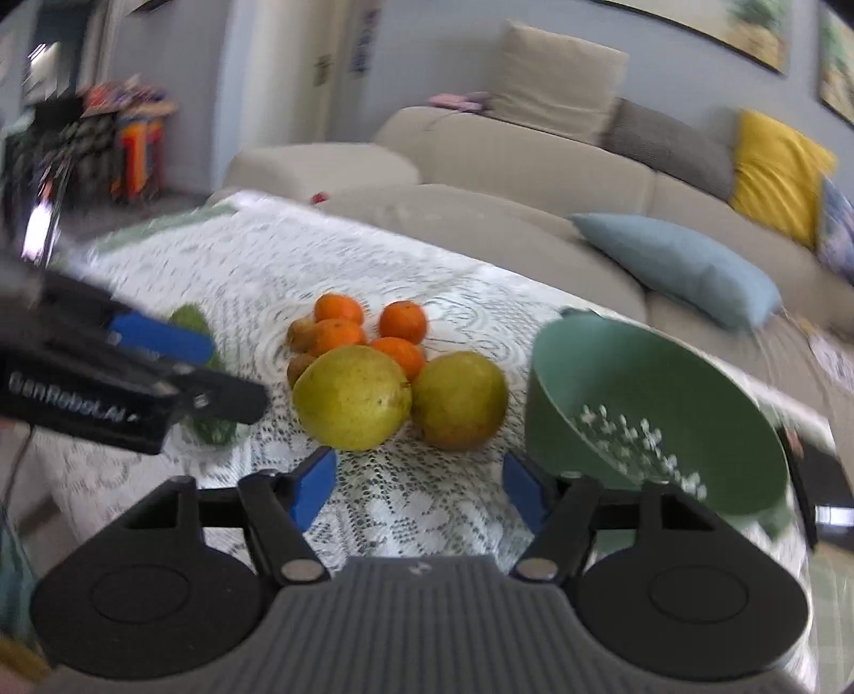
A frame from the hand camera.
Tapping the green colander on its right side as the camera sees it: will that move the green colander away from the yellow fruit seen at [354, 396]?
No
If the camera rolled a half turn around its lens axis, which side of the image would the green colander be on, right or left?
Left
